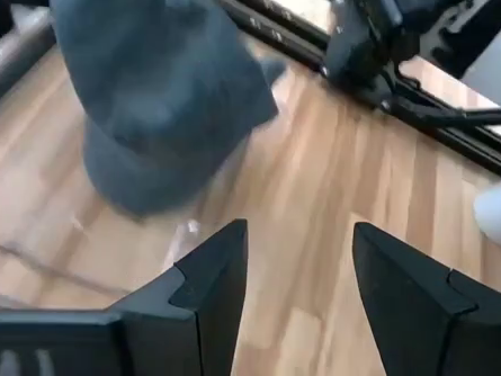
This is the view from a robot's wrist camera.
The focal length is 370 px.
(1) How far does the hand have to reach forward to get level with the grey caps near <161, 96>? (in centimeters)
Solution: It's 18.1cm.
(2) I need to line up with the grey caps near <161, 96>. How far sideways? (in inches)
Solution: Maybe 3.8in to the left.
